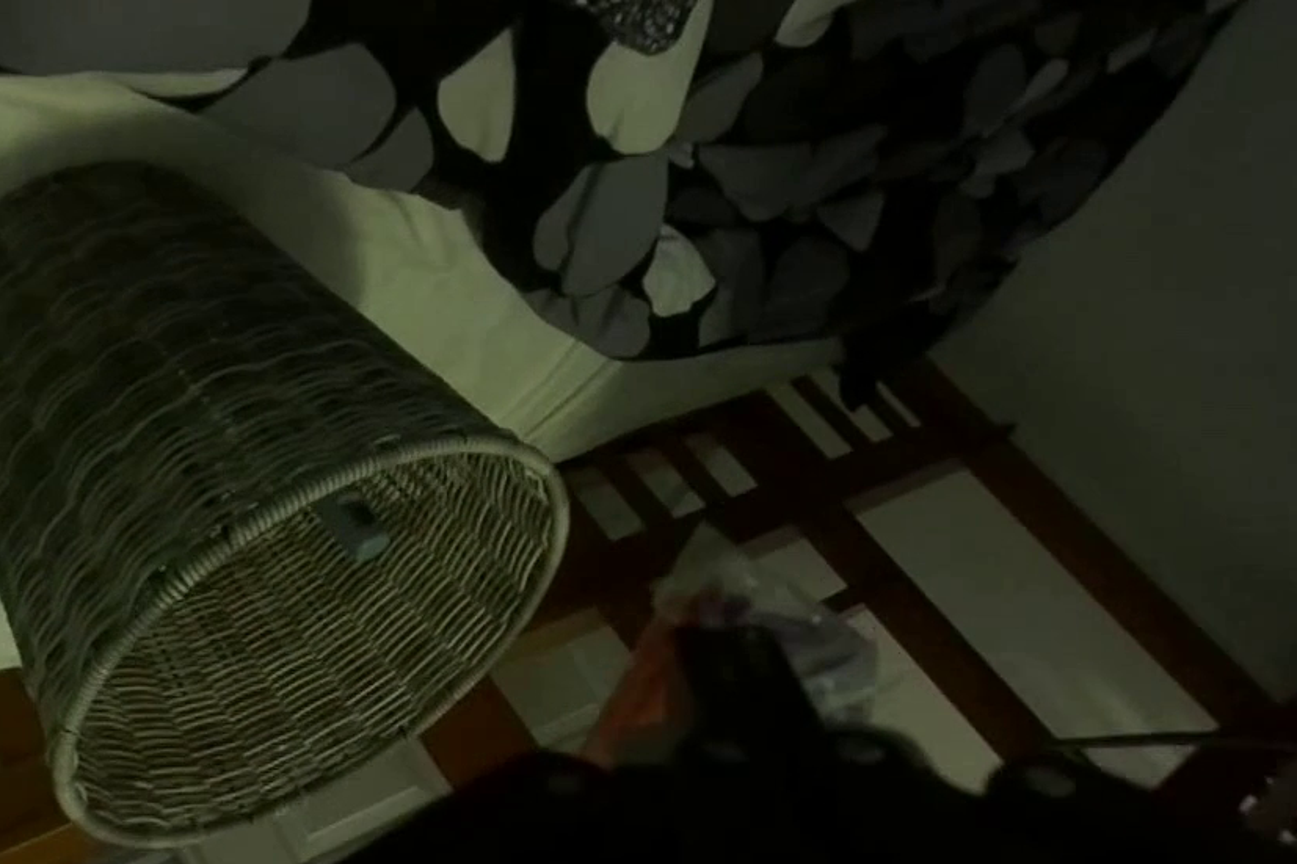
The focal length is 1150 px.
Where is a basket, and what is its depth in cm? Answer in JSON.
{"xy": [154, 363], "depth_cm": 47.4}
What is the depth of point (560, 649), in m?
1.203
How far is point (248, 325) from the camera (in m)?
0.495
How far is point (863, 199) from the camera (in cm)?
100.2
